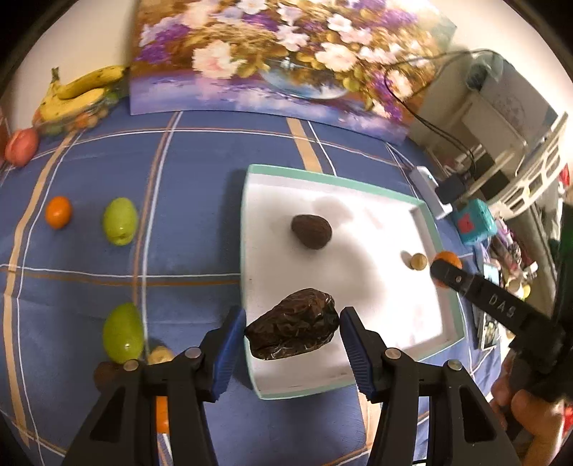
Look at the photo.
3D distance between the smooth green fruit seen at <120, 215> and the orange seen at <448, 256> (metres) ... 0.307
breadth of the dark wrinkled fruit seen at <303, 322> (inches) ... 1.2
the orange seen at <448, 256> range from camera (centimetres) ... 16.5
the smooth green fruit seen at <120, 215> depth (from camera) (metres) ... 0.159
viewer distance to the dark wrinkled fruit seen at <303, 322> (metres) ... 0.101
